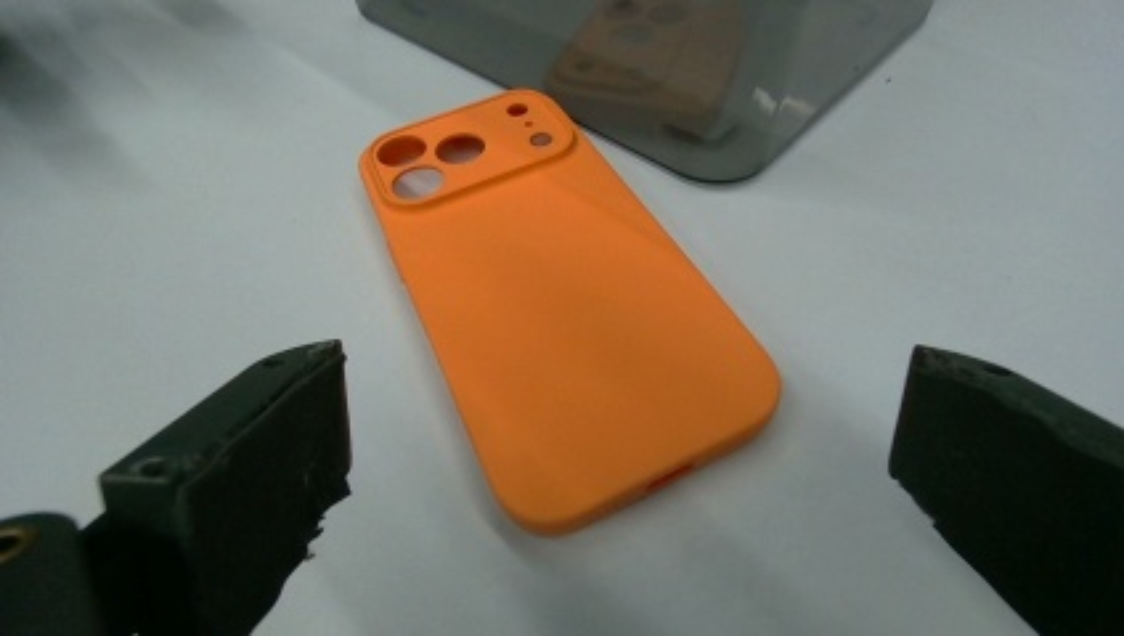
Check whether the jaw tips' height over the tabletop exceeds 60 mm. No.
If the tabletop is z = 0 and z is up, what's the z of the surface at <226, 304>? 0 mm.
